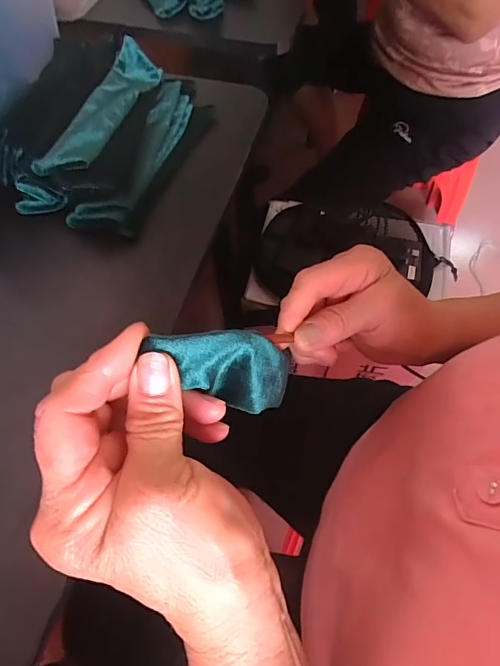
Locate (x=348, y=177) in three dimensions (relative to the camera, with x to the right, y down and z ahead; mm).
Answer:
(199, -314, 856)

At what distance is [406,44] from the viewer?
0.709 meters

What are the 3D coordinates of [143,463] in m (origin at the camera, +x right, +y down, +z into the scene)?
(-0.041, 0.050, 0.162)

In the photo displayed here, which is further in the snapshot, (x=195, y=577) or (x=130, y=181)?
(x=130, y=181)

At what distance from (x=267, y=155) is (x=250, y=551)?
136.9 cm

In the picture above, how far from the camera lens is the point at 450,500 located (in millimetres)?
219

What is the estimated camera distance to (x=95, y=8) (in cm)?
64.0

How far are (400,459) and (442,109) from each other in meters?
0.703

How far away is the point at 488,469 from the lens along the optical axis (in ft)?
0.701

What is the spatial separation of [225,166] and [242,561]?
368 mm

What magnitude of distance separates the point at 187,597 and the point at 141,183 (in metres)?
0.343

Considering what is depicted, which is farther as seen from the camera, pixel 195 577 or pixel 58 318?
pixel 58 318

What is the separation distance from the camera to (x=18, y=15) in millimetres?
390

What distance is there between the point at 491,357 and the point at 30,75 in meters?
0.486

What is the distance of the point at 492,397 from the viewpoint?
23.9 cm

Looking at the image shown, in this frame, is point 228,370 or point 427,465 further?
point 427,465

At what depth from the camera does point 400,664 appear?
0.623 ft

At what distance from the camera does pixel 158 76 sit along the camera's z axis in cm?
42.7

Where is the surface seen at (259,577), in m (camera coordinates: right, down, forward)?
(0.004, 0.100, 0.173)

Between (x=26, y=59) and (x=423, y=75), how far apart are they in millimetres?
619

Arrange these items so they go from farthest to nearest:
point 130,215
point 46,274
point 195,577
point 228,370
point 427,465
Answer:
point 46,274 → point 130,215 → point 427,465 → point 228,370 → point 195,577

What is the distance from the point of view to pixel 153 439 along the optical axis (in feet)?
0.556

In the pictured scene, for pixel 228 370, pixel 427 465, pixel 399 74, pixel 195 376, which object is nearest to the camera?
pixel 195 376
